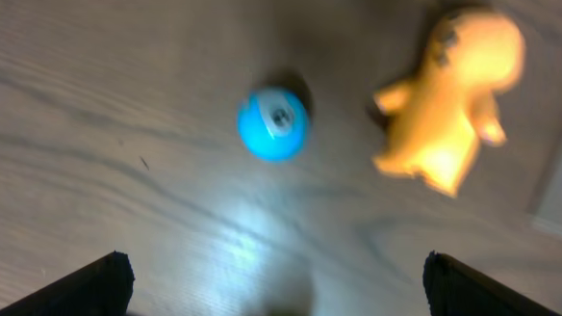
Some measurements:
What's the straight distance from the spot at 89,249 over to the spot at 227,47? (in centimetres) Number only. 24.8
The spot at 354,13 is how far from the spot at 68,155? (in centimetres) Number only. 30.9
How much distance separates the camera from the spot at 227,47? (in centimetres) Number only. 29.1
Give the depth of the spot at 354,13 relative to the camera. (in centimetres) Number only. 28.2
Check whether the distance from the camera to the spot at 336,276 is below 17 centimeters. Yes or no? no
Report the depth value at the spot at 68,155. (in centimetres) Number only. 30.8
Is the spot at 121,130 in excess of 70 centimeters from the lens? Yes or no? no
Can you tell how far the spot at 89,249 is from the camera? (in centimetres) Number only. 31.7
